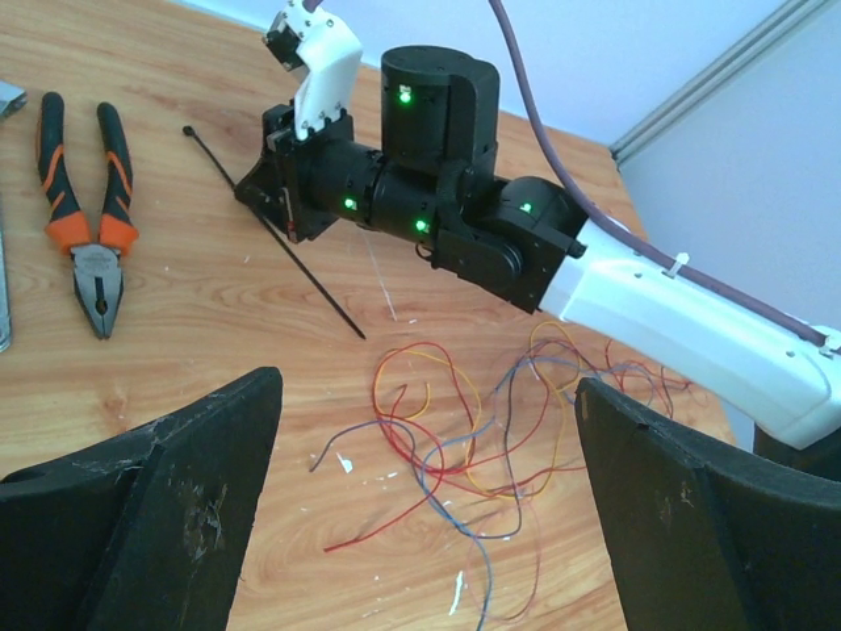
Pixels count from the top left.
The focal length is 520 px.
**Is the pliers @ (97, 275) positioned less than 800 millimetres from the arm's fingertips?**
yes

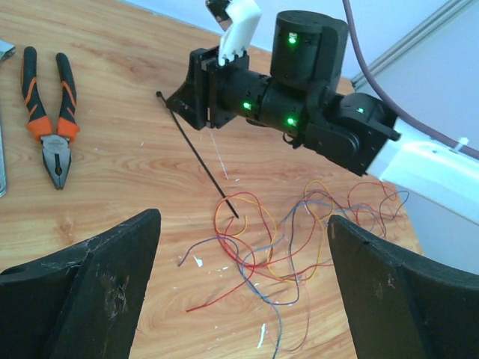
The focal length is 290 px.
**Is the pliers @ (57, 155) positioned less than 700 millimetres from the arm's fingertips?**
yes

